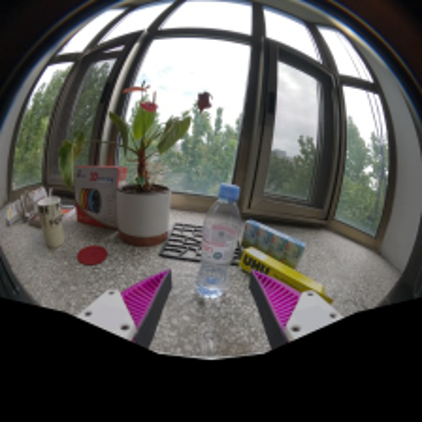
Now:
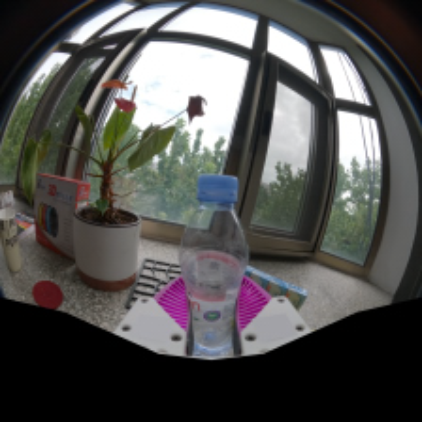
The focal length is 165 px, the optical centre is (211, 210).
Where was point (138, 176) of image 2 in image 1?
[162, 158]
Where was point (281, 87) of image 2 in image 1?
[283, 67]
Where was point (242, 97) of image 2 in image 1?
[247, 81]
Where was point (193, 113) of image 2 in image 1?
[202, 106]
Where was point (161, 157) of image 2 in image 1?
[183, 138]
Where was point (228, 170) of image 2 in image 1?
[242, 148]
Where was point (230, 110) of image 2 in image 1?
[239, 93]
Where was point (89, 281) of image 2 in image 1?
[130, 240]
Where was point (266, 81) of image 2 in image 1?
[267, 65]
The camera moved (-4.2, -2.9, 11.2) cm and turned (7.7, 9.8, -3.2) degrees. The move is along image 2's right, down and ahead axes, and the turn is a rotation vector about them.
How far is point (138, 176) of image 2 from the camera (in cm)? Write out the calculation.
In image 1: (162, 158)
Lens distortion: too large to triangulate
Depth ~ 63.9 cm
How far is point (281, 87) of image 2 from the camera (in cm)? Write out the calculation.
In image 1: (283, 67)
Lens distortion: too large to triangulate
Depth ~ 67.2 cm
